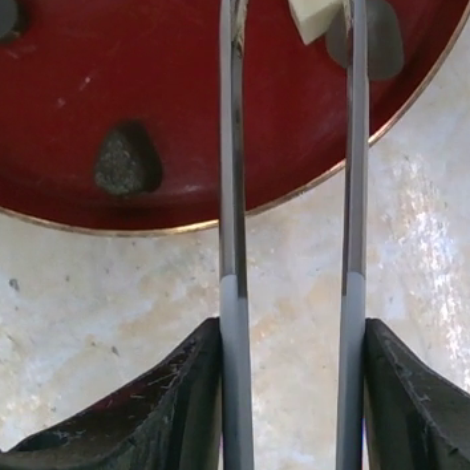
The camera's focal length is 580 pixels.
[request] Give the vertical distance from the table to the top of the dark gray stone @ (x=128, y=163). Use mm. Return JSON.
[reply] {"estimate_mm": 21}
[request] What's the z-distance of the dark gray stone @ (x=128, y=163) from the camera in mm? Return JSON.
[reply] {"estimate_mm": 242}
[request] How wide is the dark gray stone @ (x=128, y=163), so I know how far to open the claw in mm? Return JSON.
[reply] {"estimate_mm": 26}
